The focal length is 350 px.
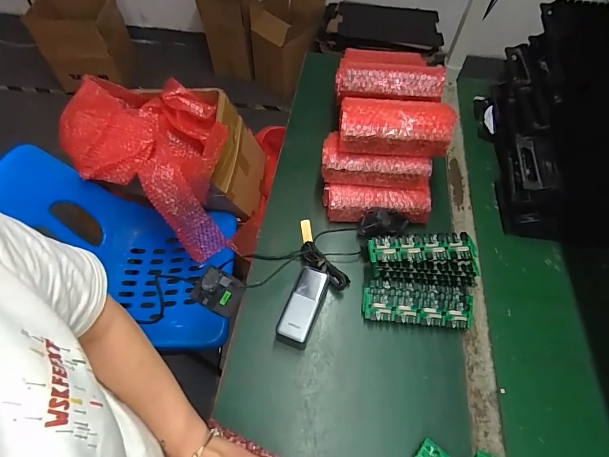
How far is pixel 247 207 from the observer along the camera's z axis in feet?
3.683

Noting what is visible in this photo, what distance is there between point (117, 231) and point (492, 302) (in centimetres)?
97.8

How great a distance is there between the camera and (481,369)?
0.584 meters

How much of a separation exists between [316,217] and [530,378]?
19.86 inches

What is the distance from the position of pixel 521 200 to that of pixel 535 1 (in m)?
0.482

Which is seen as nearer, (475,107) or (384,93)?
(384,93)

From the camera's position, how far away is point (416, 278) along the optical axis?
2.131 ft

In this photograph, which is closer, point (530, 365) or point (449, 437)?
point (449, 437)

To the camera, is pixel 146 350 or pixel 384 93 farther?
pixel 384 93

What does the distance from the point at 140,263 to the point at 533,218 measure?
1.015 metres

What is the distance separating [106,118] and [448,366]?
986mm

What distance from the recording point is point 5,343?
0.226 metres

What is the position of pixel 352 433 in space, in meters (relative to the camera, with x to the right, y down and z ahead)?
(0.073, 0.309, 0.528)

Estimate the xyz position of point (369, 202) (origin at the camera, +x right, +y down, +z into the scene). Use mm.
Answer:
(131, -53, 705)

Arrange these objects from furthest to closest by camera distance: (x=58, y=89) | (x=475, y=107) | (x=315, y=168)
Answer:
(x=58, y=89)
(x=475, y=107)
(x=315, y=168)

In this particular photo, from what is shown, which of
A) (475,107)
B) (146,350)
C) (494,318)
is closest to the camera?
(146,350)

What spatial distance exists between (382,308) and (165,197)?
0.566 metres

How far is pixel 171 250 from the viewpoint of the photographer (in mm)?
1058

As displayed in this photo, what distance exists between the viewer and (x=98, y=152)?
916 mm

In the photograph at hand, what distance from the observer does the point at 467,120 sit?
962 millimetres

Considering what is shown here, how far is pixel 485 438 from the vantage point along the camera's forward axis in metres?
0.532

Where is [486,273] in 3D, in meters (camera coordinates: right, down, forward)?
(0.367, 0.090, 0.703)

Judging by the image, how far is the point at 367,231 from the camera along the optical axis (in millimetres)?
696
